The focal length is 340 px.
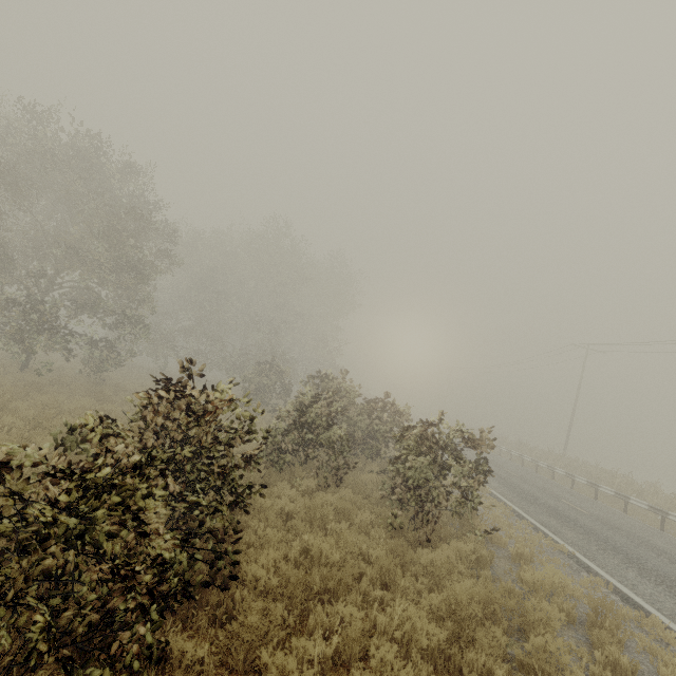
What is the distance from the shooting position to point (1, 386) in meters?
12.4

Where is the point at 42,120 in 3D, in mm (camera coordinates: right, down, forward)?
(-11928, -8770, 13656)

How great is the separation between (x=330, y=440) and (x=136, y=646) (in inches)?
289

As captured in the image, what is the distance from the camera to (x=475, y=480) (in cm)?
769

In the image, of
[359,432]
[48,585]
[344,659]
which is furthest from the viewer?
[359,432]

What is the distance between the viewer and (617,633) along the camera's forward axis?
5.57m

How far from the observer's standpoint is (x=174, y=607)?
3727 mm

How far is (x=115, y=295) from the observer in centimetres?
1781

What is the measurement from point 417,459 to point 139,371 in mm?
27924

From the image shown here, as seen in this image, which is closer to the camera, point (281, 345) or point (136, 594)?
point (136, 594)

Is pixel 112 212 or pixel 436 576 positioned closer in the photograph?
pixel 436 576

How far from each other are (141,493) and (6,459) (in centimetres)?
120

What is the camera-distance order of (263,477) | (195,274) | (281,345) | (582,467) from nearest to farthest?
(263,477)
(582,467)
(195,274)
(281,345)

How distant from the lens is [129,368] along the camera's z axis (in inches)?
1139

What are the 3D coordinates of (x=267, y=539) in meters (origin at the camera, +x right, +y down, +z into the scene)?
(-1.23, 3.53, 5.93)

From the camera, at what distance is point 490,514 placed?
11.0 meters

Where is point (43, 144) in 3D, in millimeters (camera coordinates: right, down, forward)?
(-11831, -7795, 13594)

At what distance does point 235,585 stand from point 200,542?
4.82 feet

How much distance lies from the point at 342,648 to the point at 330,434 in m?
5.92

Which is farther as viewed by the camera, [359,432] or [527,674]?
[359,432]

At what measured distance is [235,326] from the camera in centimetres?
3484

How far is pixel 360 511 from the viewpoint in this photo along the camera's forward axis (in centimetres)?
834

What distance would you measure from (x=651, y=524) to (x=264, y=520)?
18934 mm
